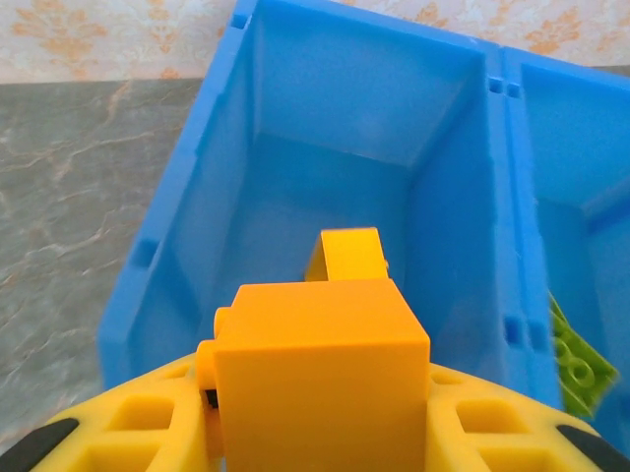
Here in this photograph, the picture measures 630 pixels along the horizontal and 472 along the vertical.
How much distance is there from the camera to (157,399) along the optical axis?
0.225ft

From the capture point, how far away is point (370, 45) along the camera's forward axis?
22.6cm

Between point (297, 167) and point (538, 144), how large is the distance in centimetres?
17.3

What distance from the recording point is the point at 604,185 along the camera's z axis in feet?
0.969

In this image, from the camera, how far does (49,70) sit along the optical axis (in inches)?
11.86

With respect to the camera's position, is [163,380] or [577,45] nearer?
[163,380]

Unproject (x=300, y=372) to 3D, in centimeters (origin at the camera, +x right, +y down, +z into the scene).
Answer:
(-0.2, 2.2, 6.3)

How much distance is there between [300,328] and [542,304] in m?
0.130

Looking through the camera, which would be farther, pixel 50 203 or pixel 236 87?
pixel 50 203

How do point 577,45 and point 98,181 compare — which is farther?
point 577,45

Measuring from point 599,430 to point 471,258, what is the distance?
0.169 metres

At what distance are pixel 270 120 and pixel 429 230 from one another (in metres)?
0.143

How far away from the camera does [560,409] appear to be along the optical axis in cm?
13.8

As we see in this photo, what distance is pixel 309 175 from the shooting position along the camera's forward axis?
0.974 feet

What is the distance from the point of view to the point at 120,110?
30.0 centimetres

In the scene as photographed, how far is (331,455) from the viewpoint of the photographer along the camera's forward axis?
6.9 centimetres

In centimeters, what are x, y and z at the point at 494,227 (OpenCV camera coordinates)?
(8.1, -0.4, 16.9)

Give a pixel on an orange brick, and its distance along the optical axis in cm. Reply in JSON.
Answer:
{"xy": [320, 378], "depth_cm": 6.4}
